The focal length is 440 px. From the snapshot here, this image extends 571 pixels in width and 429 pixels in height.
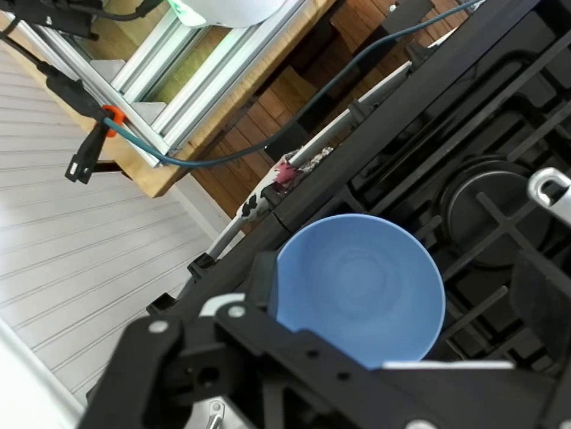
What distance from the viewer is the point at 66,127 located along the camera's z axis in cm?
129.8

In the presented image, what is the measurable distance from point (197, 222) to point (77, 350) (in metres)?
0.69

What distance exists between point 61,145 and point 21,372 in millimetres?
691

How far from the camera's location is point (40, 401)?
70.6 cm

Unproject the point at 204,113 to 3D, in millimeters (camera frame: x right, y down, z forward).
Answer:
(-103, -131, 574)

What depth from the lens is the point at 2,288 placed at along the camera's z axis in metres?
0.81

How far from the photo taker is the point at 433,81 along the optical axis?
43.4 cm

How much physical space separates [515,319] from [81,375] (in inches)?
28.28

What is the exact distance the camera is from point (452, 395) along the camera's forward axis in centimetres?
8.5

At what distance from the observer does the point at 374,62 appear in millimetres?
1263

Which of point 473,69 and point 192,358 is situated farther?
point 473,69

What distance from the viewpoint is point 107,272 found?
1021mm

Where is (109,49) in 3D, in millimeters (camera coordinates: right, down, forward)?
(-227, -214, 586)

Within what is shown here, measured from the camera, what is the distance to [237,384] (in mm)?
117

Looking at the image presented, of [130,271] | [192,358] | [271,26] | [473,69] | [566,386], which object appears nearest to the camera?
[566,386]

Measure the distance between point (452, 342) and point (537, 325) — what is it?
394 mm

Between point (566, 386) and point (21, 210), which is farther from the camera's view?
point (21, 210)

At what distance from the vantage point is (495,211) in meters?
0.43

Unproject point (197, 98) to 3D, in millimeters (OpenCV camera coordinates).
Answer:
(-111, -147, 562)

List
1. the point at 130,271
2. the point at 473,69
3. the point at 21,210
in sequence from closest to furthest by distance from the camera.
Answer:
the point at 473,69, the point at 21,210, the point at 130,271

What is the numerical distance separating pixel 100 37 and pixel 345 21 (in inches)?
39.72

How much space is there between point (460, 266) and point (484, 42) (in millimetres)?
227

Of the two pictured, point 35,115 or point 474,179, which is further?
point 35,115
